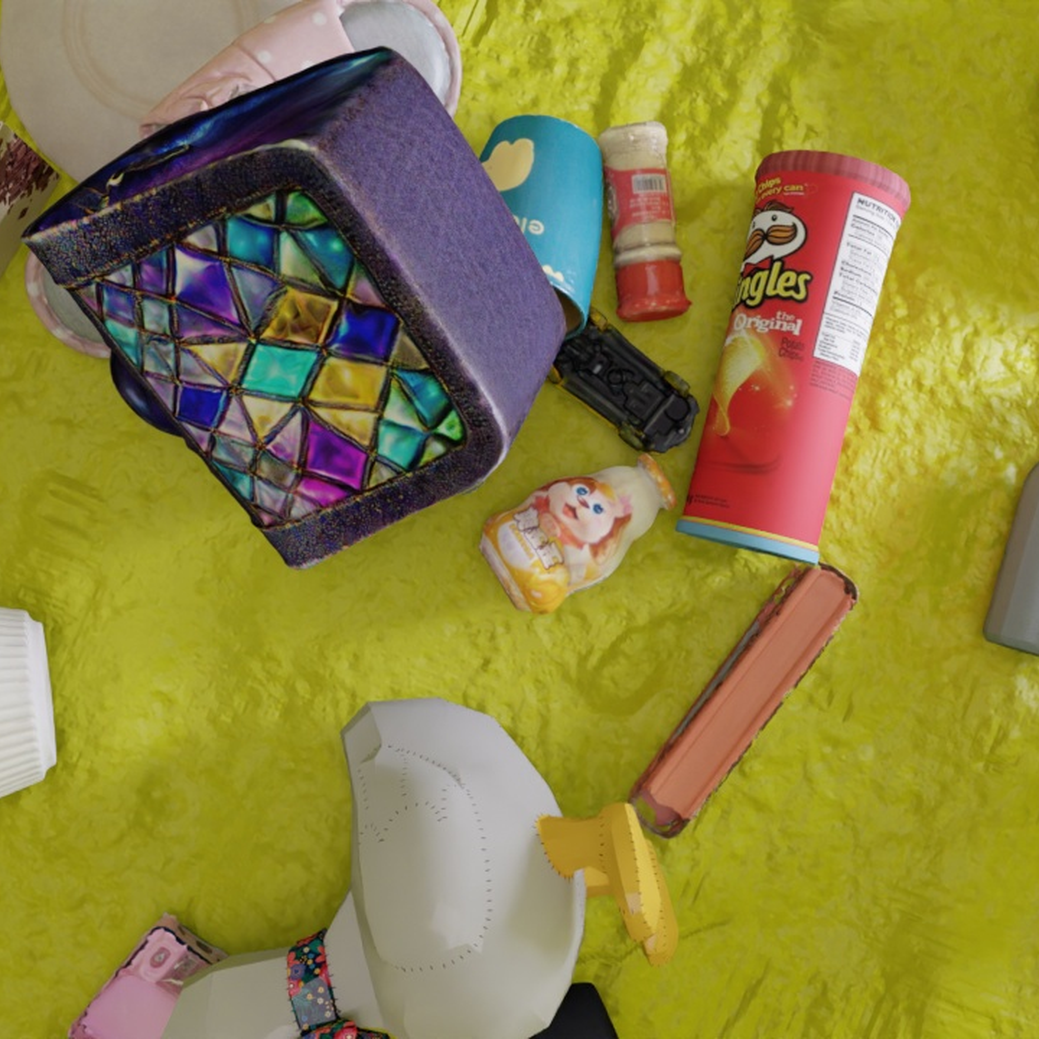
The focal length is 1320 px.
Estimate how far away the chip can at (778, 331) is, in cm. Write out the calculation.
Edge pixels: (841, 155), (749, 550)
Real size across the view ≈ 22.6 cm
Apparent size = √((841 - 749)² + (550 - 155)²) = 406 px
Depth = focal length · real size / apparent size = 1320 · 22.6 / 406 = 73.5 cm
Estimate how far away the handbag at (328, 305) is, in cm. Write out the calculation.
Edge pixels: (197, 112), (451, 497)
Real size across the view ≈ 22.6 cm
Apparent size = √((451 - 197)² + (497 - 112)²) = 461 px
Depth = focal length · real size / apparent size = 1320 · 22.6 / 461 = 64.7 cm
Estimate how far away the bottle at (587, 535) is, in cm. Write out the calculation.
Edge pixels: (497, 579), (666, 476)
Real size across the view ≈ 11.0 cm
Apparent size = √((666 - 497)² + (579 - 476)²) = 198 px
Depth = focal length · real size / apparent size = 1320 · 11.0 / 198 = 73.3 cm
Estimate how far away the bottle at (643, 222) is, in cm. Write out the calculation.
Edge pixels: (631, 123), (654, 320)
Real size across the view ≈ 11.3 cm
Apparent size = √((654 - 631)² + (320 - 123)²) = 198 px
Depth = focal length · real size / apparent size = 1320 · 11.3 / 198 = 75.3 cm
